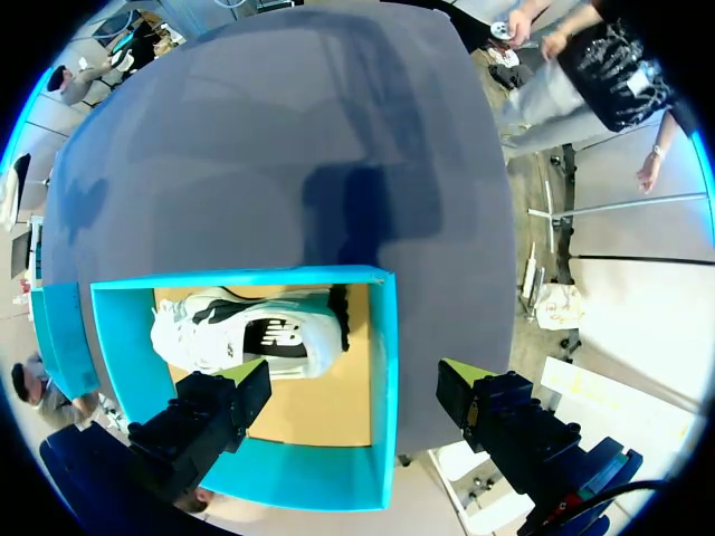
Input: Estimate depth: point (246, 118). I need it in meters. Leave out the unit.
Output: 0.286
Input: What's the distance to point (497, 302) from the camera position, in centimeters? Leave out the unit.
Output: 31.5
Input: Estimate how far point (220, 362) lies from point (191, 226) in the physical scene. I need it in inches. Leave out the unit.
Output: 8.7
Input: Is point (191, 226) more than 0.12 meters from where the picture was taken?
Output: yep
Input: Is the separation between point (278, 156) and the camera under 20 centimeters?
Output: nope
